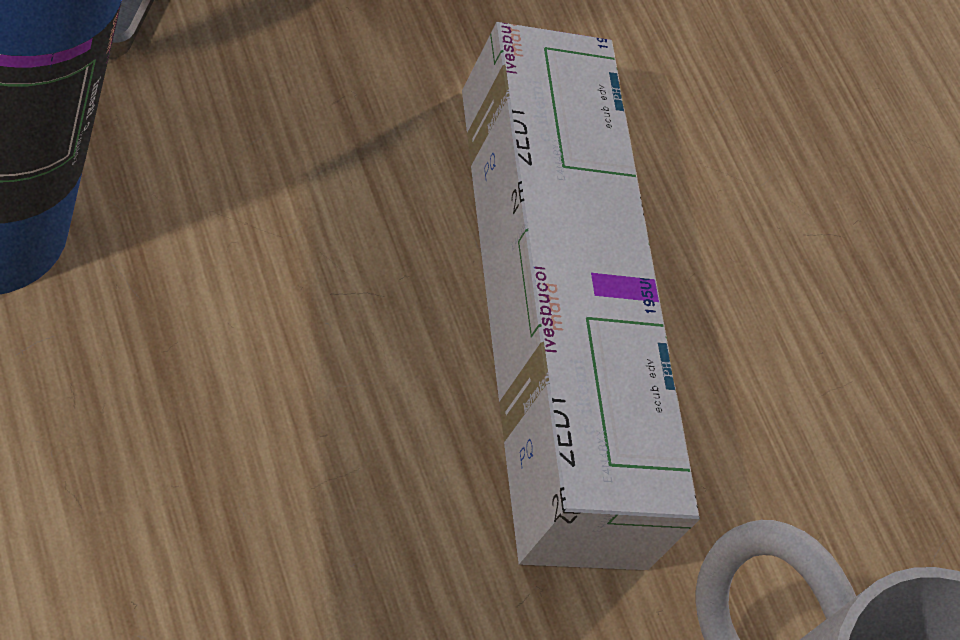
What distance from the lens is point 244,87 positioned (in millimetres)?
586

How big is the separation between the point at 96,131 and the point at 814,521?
27.8cm

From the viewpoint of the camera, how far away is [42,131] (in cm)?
44.8

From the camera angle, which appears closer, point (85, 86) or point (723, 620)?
point (85, 86)

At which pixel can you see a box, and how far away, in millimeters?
[573, 307], 530 millimeters

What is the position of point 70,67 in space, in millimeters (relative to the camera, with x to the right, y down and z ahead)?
(-107, -66, 431)

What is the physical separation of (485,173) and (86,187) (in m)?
0.138

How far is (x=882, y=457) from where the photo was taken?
1.947 feet

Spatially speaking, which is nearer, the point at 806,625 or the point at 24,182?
the point at 24,182

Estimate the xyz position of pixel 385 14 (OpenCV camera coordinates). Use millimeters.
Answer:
(-36, -116, 628)

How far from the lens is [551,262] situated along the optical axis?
53.7 centimetres

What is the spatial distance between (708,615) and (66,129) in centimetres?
23.4

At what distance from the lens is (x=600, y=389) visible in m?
0.516

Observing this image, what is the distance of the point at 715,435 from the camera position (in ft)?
1.883

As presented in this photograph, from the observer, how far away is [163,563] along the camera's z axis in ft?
1.582

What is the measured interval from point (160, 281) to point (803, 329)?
238 millimetres

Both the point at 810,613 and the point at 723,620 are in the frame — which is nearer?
the point at 723,620

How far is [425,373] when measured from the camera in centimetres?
54.8
